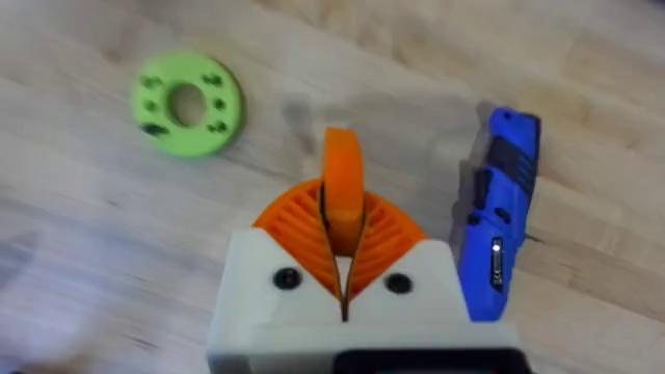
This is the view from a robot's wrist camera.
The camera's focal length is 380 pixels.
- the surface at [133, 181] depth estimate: 345 mm
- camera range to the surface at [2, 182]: 339 mm
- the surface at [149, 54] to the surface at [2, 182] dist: 177 mm
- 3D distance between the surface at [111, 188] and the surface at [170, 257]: 82 mm
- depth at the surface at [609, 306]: 386 mm
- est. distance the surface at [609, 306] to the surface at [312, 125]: 352 mm
